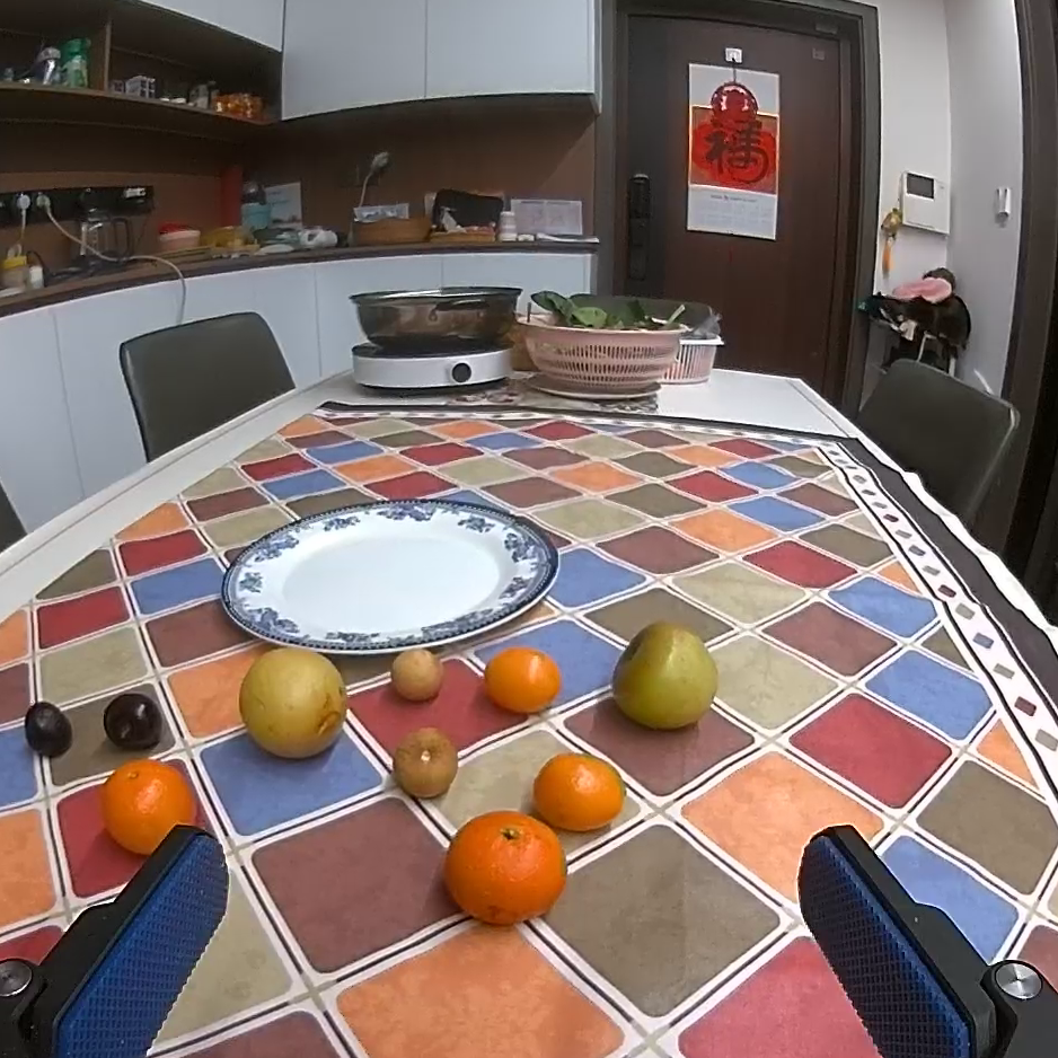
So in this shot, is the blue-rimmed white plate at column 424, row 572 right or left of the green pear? left
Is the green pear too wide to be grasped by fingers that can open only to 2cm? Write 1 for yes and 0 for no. 1
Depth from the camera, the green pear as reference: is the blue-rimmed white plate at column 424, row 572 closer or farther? farther
